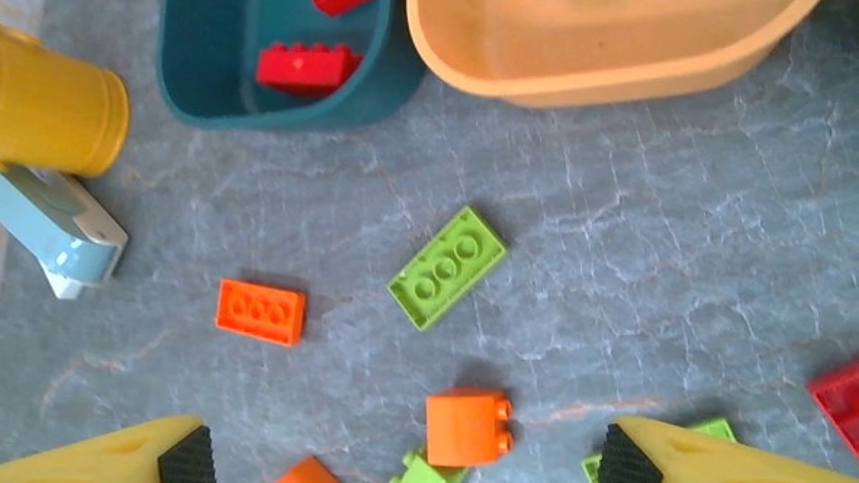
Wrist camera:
1. Relative to the TCP, is the green oblong lego located at column 449, row 266 off to the right? Return a boolean.
True
2. From the tips of the fingers, how far is it to the orange lego located at column 469, row 430 in metres?
0.189 metres.
3. What is the forward (approach-axis) distance from the jaw tips to the yellow cup located at column 42, row 106 in metres?
0.329 metres.
4. Do I correct left or right to get aligned with the yellow cup located at column 42, row 106?
Left.
5. The green oblong lego located at column 449, row 266 — how far ahead of the fingertips along the approach axis in metres?
0.193 metres.
